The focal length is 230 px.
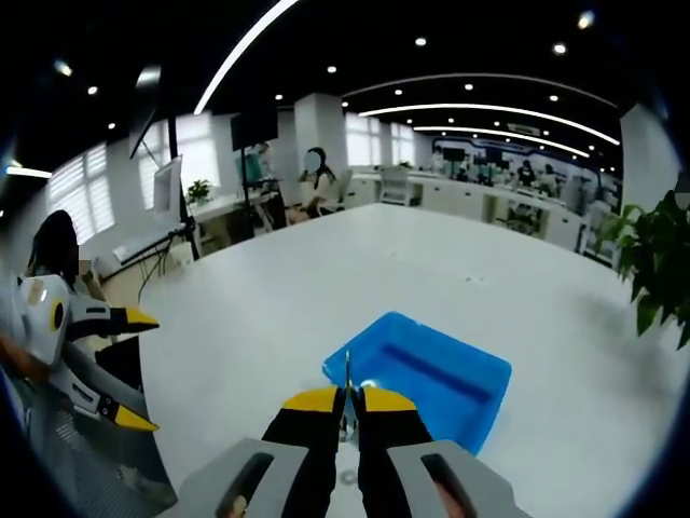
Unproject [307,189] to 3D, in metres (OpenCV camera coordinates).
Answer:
(-0.403, -0.879, 2.165)

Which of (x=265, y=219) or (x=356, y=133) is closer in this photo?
(x=265, y=219)

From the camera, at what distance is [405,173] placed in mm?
2638

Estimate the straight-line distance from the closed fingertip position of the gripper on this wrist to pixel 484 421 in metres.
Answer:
0.131

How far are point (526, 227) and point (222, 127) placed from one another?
5.955 meters

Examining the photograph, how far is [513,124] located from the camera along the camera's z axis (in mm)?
3305

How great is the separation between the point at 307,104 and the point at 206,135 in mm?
1981

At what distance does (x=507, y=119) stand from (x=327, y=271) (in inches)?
232.13

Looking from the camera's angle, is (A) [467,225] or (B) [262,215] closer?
(A) [467,225]

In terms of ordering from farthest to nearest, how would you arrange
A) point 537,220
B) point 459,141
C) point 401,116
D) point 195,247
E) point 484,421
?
point 401,116 → point 459,141 → point 537,220 → point 195,247 → point 484,421

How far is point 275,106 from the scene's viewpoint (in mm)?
1340

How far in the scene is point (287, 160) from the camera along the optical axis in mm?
4314

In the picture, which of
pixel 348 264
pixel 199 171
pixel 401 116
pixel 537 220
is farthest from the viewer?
pixel 401 116

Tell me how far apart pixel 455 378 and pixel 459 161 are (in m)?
5.665

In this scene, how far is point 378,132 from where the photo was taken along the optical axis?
16.721 ft

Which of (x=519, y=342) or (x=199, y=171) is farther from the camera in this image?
(x=199, y=171)

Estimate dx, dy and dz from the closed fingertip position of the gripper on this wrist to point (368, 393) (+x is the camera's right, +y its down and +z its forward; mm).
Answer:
(5, -8, -30)

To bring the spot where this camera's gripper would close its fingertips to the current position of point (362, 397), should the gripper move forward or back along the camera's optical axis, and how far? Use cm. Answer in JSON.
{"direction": "back", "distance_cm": 3.5}

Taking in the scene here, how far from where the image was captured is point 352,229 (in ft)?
2.530

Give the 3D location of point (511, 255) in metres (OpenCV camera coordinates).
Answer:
(0.476, -0.062, 0.538)

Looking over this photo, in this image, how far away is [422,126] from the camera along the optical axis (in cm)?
500.7

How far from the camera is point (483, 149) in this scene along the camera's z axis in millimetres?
4078

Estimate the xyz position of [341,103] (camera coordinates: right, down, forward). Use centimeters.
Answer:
(-12.6, -338.3, 351.6)

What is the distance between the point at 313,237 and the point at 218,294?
14.26 inches

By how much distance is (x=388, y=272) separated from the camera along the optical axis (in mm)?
482

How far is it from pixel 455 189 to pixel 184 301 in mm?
2634

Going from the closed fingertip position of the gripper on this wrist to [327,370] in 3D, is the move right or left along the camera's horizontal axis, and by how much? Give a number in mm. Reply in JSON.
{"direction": "left", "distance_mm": 23}
